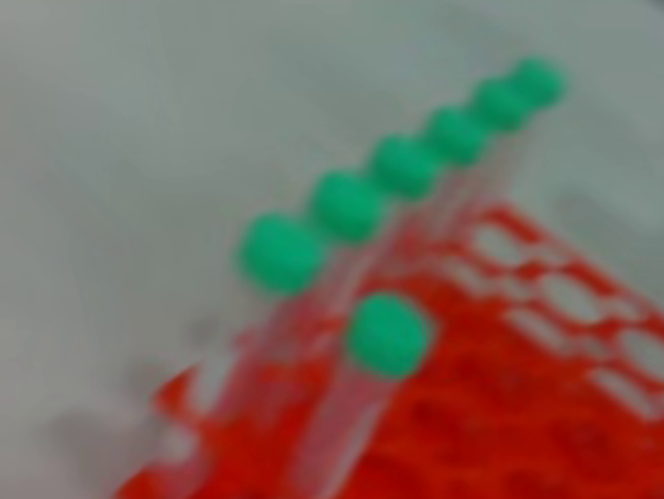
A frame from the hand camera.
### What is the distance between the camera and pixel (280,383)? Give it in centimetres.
36.0

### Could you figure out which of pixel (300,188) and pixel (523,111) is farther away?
pixel (300,188)

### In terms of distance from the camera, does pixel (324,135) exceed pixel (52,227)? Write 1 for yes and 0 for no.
1

